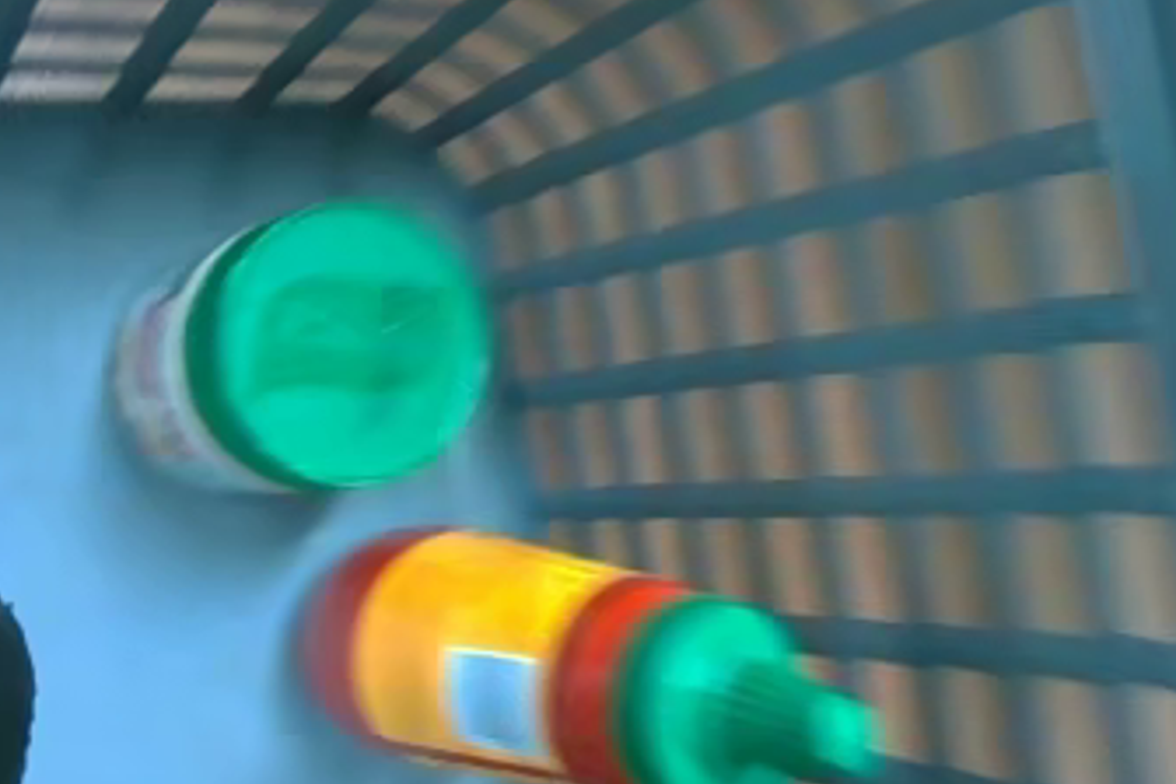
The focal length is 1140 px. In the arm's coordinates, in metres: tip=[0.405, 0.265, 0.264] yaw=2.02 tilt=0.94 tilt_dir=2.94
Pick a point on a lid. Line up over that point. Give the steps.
Lid: at (337, 316)
Spot straight below the gripper: (12, 564)
Error right in the picture: about 0.041 m
Error up in the picture: about 0.056 m
Picture right, in the arm's axes = (cos(yaw), sin(yaw)) = (cos(2.02), sin(2.02)) = (-0.434, 0.901)
Picture up, in the arm's axes = (-sin(yaw), cos(yaw)) = (-0.901, -0.434)
Move = error right * picture right + error up * picture up = 0.041 * (-0.434, 0.901) + 0.056 * (-0.901, -0.434) = (-0.068, 0.013) m
Goal = tip + move = (0.405, 0.265) + (-0.068, 0.013) = (0.337, 0.278) m
Length of the move = sqrt((-0.068)^2 + 0.013^2) = 0.069 m
Lined up already (within 0.02 m)? 0.069 >= 0.02, so no
